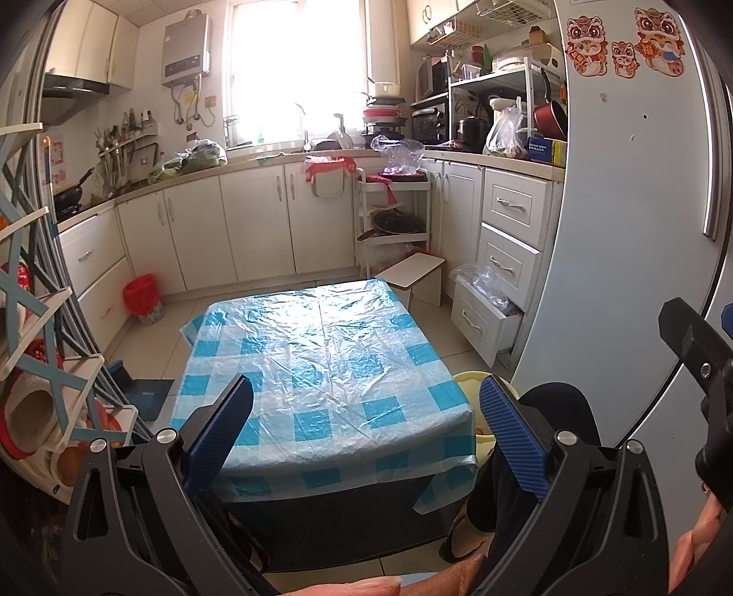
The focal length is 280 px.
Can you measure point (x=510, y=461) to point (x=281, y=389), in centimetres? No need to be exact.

44 cm

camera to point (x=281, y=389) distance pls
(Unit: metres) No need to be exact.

0.46 m

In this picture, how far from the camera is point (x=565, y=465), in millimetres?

51 mm

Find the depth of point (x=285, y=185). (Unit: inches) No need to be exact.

56 in

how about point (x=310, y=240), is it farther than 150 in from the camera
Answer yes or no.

no

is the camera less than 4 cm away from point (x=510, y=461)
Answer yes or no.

no

